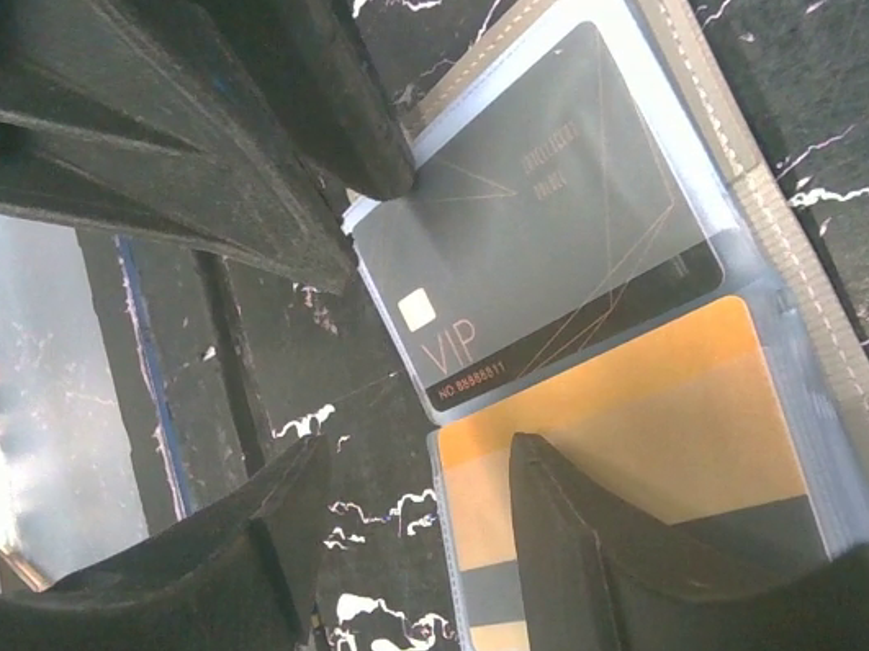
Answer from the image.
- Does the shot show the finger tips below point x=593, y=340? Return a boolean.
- True
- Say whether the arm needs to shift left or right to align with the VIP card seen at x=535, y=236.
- Right
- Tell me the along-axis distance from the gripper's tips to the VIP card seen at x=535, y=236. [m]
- 0.032m
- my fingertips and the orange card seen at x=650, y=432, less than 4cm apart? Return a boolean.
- False
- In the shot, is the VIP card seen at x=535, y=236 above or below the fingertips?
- Above
